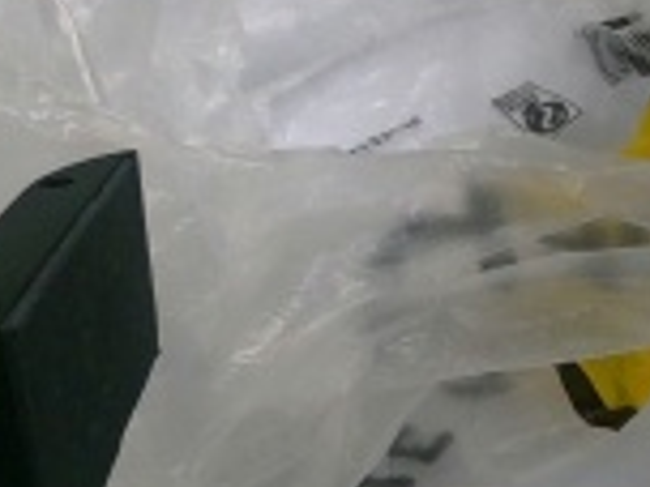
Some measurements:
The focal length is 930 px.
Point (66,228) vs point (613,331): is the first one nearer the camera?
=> yep
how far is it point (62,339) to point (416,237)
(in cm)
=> From point (62,339) to point (416,237) it is 7.1 cm.
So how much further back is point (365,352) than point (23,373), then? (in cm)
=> From the camera, point (365,352) is more distant than point (23,373) by 6.7 cm.
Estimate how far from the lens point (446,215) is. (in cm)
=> Point (446,215) lies at roughly 14.2 cm from the camera.
